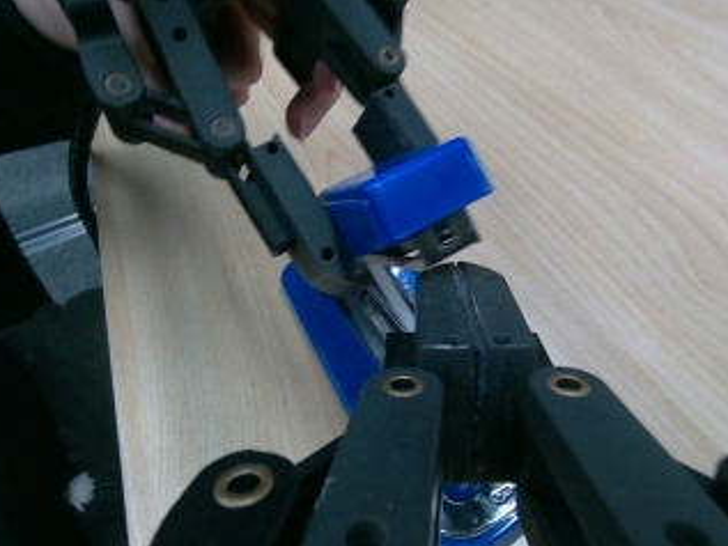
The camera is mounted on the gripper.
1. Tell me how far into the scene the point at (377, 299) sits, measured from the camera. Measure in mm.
161 millimetres.
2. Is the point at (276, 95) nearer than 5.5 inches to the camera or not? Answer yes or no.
No.
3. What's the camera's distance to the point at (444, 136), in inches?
10.8 inches.
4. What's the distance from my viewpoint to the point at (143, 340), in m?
0.218 metres.
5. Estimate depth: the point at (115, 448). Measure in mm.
289 millimetres.
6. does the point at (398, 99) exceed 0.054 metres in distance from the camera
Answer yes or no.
Yes.
